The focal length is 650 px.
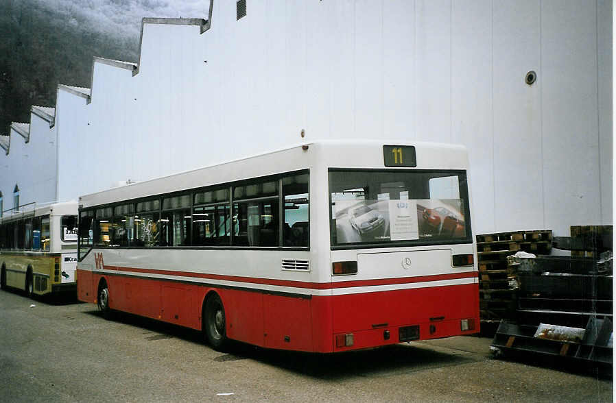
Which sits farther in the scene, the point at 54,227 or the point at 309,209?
the point at 54,227

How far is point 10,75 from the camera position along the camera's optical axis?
11.1 m

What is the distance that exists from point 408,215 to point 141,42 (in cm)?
1720

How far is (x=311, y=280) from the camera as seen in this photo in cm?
754

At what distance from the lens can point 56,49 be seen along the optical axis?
1145 centimetres

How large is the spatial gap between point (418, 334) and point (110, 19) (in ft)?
28.9

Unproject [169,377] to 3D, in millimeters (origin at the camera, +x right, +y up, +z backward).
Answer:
(-1713, -2170, -7965)

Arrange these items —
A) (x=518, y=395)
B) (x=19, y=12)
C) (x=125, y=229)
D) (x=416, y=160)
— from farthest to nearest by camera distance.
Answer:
(x=125, y=229), (x=19, y=12), (x=416, y=160), (x=518, y=395)

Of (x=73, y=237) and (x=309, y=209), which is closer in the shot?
(x=309, y=209)

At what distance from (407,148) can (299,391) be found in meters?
3.32

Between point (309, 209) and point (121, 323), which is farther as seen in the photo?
point (121, 323)

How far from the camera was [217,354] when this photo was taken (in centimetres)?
964

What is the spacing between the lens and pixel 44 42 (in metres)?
11.1

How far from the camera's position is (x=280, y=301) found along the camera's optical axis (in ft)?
26.8

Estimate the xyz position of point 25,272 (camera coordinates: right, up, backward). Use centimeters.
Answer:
(-895, -225, -2047)

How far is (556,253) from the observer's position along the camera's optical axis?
33.7 feet

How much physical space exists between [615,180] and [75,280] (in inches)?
620

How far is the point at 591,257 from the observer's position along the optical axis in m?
8.46

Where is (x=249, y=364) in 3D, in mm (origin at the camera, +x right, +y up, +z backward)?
(-800, -2223, -8812)

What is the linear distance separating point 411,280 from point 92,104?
17915 mm

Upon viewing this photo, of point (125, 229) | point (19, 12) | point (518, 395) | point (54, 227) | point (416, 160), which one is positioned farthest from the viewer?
point (54, 227)

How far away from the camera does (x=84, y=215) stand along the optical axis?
15859 millimetres

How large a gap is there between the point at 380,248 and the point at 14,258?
18.0 m
